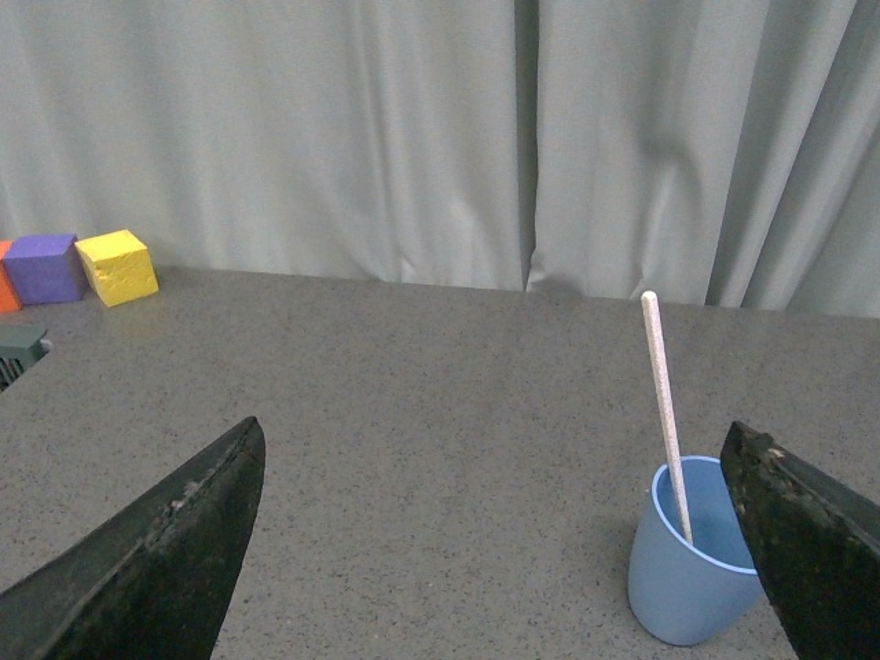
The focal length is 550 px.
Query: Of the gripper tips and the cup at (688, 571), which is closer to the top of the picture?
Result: the gripper tips
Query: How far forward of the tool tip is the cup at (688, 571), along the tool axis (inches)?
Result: about 4.2 in
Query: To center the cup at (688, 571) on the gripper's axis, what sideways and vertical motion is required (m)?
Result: 0.120 m to the right / 0.182 m down
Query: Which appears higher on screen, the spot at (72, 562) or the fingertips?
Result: the fingertips
